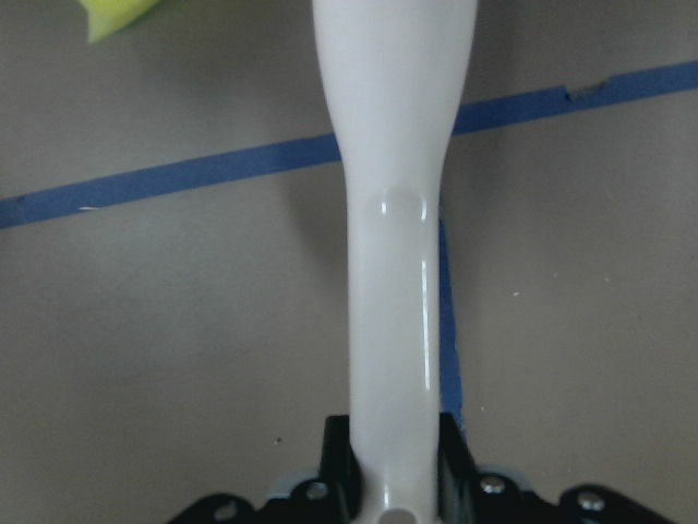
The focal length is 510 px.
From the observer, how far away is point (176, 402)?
21.3 centimetres

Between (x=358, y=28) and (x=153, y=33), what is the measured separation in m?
0.081

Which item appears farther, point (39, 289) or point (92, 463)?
point (92, 463)

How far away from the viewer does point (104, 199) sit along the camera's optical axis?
0.180 metres

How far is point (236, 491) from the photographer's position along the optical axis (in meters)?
0.233

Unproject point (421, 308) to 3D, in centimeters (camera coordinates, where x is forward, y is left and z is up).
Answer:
(13.0, -1.8, -1.1)

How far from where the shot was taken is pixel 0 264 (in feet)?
0.608

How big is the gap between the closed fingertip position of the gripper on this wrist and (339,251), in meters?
0.074

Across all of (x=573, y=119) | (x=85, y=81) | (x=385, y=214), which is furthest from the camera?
(x=573, y=119)

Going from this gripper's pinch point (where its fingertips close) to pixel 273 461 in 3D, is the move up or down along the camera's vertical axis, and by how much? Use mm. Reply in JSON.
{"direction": "down", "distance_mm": 32}

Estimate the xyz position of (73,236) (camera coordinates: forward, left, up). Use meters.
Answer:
(0.184, 0.101, 0.010)

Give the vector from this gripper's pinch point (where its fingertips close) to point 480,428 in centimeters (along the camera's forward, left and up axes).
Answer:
(7.4, -4.8, -1.9)

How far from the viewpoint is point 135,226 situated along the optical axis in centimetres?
18.5

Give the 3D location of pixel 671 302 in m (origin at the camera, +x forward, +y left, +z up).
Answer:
(0.221, -0.141, -0.017)

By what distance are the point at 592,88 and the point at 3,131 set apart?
0.206 metres

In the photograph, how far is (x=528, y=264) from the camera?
0.207 meters

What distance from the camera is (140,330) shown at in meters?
0.200

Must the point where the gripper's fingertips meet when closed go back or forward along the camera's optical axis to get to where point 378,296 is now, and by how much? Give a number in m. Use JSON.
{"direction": "back", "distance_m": 0.032}

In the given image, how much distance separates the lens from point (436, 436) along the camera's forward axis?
0.440 feet

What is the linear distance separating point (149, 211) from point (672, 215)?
0.674 ft

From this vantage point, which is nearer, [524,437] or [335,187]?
[335,187]

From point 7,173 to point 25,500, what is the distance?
148mm

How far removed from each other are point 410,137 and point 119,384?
159mm

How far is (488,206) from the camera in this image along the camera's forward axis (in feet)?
0.645

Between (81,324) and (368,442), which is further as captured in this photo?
(81,324)

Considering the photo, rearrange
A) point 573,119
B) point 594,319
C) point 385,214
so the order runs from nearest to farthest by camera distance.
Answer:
point 385,214 < point 573,119 < point 594,319
